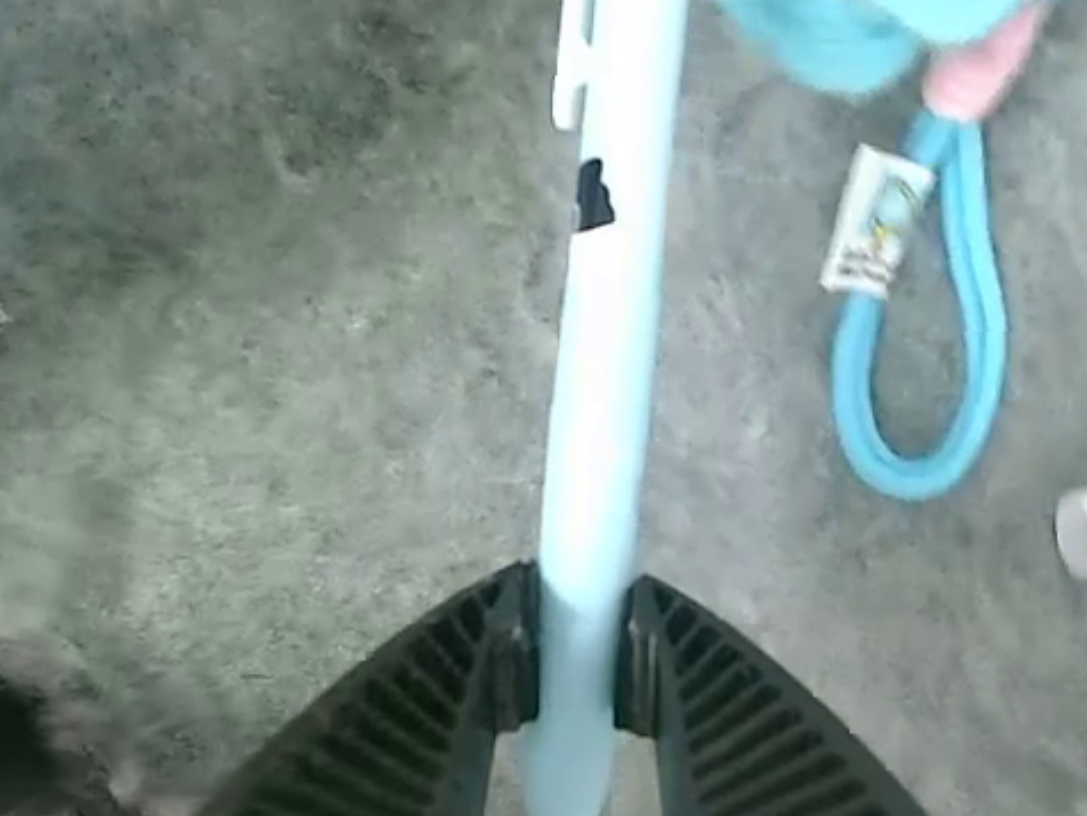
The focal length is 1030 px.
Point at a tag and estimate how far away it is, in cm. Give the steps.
Position in the image: (887, 188)
Opposite edges: (855, 292), (897, 159)
Span in the image = √((897 - 855)² + (292 - 159)²) = 139 px
Actual span ≈ 3.0 cm
Depth = focal length · actual span / span in the image = 1030 · 3.0 / 139 = 22.2 cm
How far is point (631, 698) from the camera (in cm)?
12.5
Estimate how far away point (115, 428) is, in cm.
22.8
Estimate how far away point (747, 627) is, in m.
0.251
